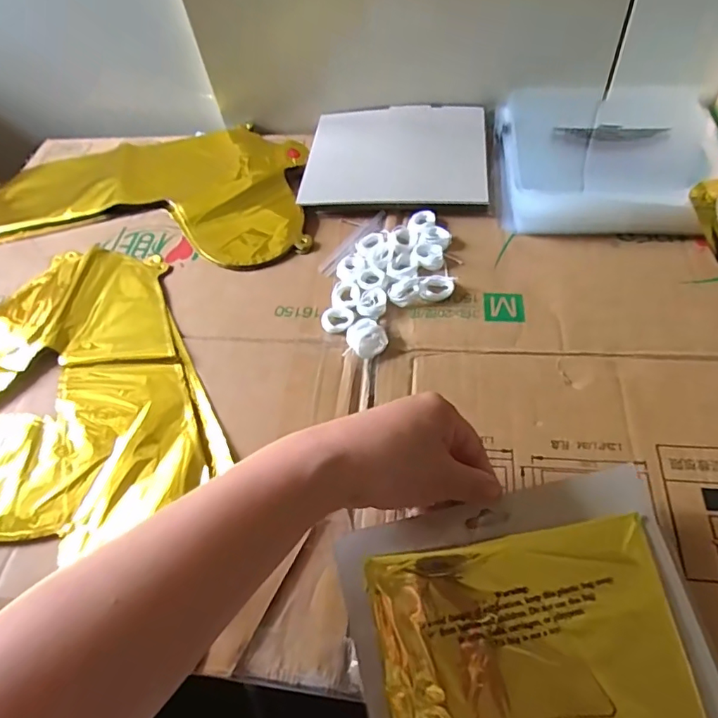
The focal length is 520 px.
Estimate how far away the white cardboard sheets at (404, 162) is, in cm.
58.8
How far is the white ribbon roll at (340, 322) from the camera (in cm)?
45.7
